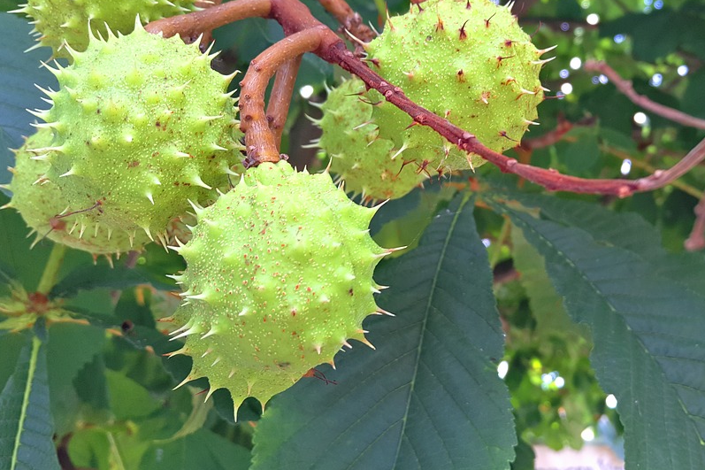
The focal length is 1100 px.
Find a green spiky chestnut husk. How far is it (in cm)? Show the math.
Pixel: (274, 281)
Edges: (211, 392), (326, 174)
Span in pixels = √((326 − 211)² + (392 − 174)²) = 246 px
Actual span ≈ 4.7 cm
Distance from the camera = focal length × actual span / span in pixels = 1100 × 4.7 / 246 = 21.0 cm
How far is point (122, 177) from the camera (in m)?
0.217
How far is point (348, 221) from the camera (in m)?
0.216
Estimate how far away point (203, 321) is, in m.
0.211
